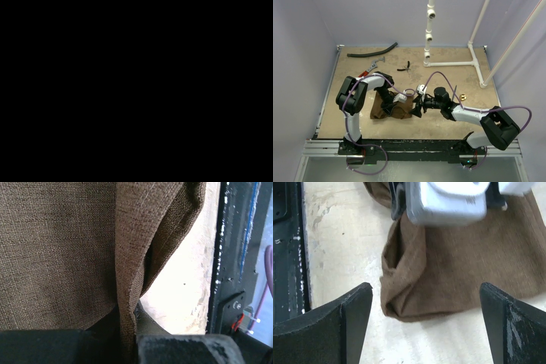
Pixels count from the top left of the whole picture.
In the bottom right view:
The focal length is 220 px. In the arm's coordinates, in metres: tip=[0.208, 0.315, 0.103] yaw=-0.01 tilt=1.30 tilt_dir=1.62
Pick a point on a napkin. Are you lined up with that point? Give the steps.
Napkin: at (492, 256)
Spot straight below the gripper: (445, 310)
Gap right in the image ≈ 0.054 m
Gap up in the image ≈ 0.057 m
Image right, in the arm's axes = (cos(yaw), sin(yaw)) = (cos(-0.01), sin(-0.01)) = (1.000, -0.010)
Image up, in the arm's axes = (-sin(yaw), cos(yaw)) = (0.010, 1.000)
Move = gap right × image right + gap up × image up = 0.054 × (1.000, -0.010) + 0.057 × (0.010, 1.000) = (0.055, 0.056) m
New position = tip + move = (0.208, 0.315) + (0.055, 0.056) = (0.263, 0.371) m
Distance to move = √(0.055² + 0.056²) = 0.078 m
Lined up (within 0.02 m)? 0.078 ≥ 0.02, so no
